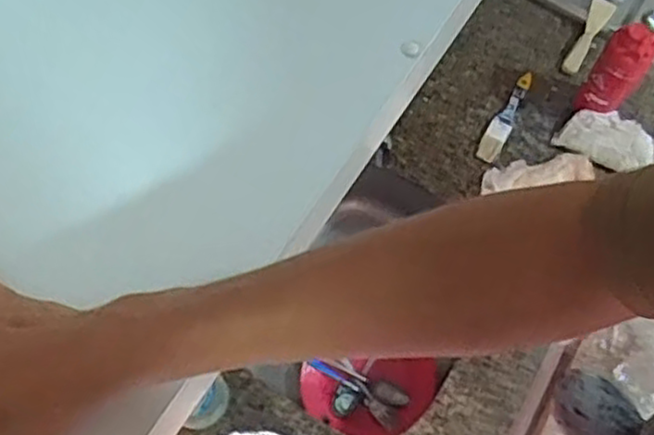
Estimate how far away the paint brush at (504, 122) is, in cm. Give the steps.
Edges: (529, 71), (482, 161)
Physical span across the view ≈ 17.4 cm
Span in pixels = √((529 - 482)² + (161 - 71)²) = 102 px
Focal length ≈ 730 px
Depth = focal length · physical span / span in pixels = 730 · 17.4 / 102 = 124.5 cm
